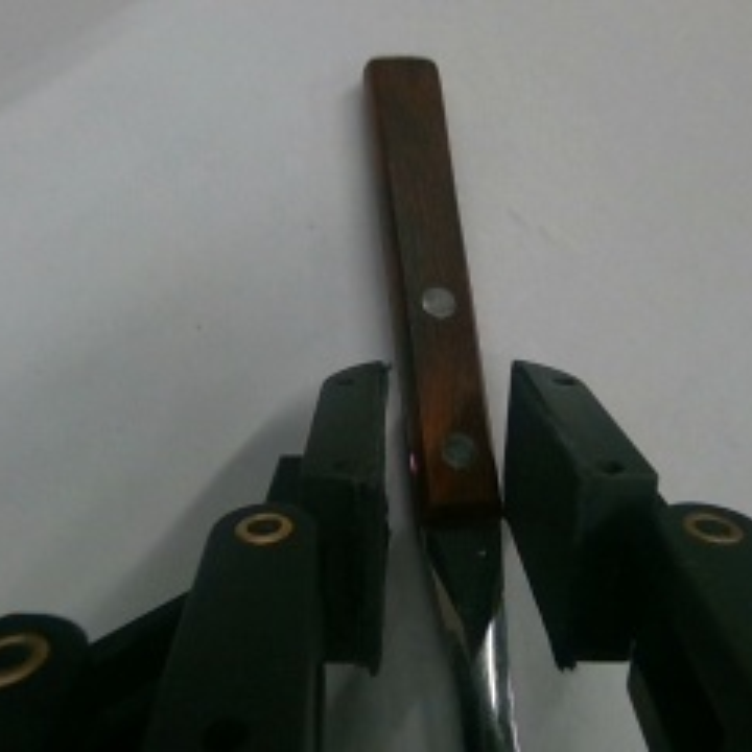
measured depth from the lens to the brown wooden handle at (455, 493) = 8.9 centimeters.
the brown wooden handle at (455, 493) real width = 1.3 centimeters.
